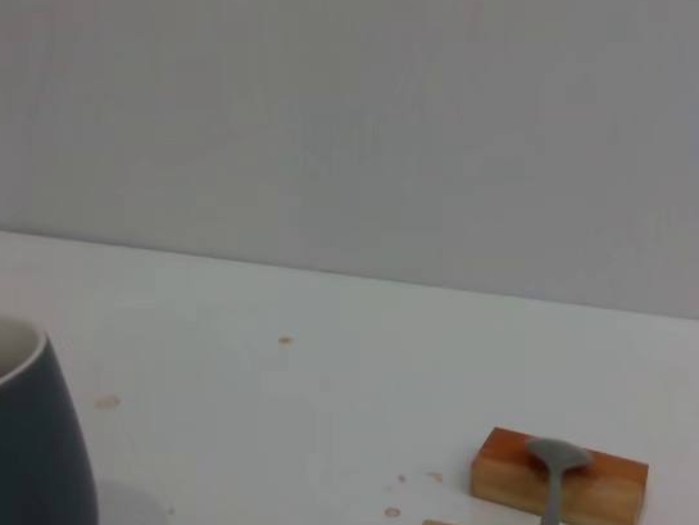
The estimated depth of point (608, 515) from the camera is 10.9 in.
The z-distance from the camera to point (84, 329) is 18.6 in.
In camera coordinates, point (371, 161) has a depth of 19.8 in.
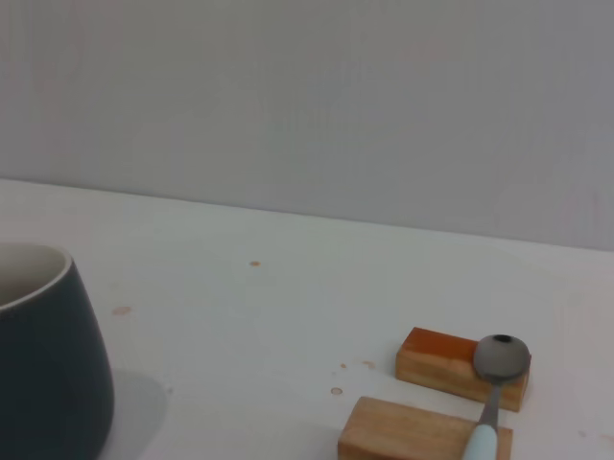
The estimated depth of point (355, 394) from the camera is 11.5 in.
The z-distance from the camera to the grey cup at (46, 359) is 8.4 in.
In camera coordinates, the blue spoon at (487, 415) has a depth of 10.5 in.
